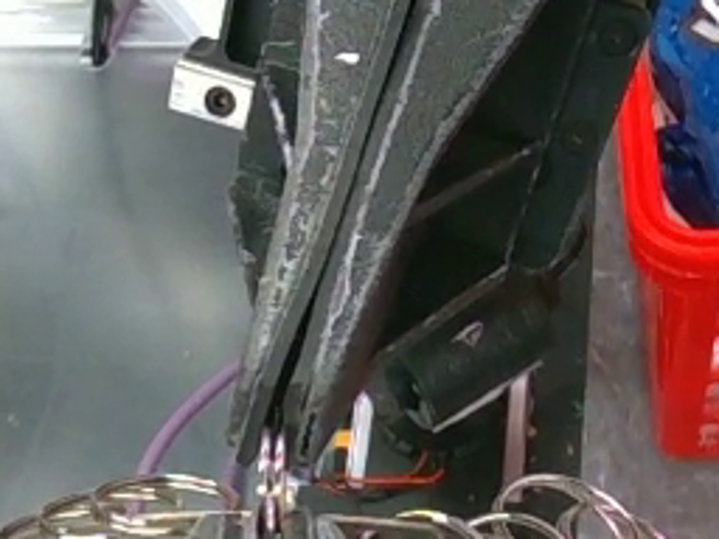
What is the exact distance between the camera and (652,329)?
511 mm

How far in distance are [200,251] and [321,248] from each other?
571 mm

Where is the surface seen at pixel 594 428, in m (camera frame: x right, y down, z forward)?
(0.122, 0.084, 0.636)

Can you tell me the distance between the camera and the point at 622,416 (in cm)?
63.6

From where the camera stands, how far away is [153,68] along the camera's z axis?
808 millimetres

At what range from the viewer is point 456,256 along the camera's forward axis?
0.690ft

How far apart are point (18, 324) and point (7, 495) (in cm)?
11.1

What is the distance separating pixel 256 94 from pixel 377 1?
0.173 feet

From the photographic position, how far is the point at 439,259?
0.679ft

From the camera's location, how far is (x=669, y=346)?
49.4cm

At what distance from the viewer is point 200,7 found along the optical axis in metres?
0.534

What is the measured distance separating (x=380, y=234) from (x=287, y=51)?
5.9 cm

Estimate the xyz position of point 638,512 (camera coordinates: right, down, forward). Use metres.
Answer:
(0.140, 0.122, 0.607)

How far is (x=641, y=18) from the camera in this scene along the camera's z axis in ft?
0.676

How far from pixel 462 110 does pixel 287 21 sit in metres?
0.053

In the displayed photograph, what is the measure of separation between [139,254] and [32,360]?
0.299 feet

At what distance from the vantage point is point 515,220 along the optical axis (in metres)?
0.217

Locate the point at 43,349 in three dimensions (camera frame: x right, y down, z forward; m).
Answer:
(-0.185, 0.047, 0.698)
